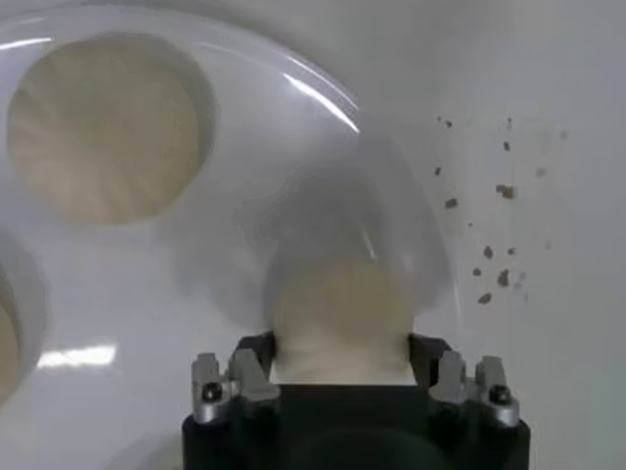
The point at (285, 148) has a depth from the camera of 23.3cm.
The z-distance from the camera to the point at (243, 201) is 23.2cm.
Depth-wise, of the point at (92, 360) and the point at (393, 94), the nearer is the point at (92, 360).
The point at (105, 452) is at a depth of 21.2cm.
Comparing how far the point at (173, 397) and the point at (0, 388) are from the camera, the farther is the point at (173, 397).
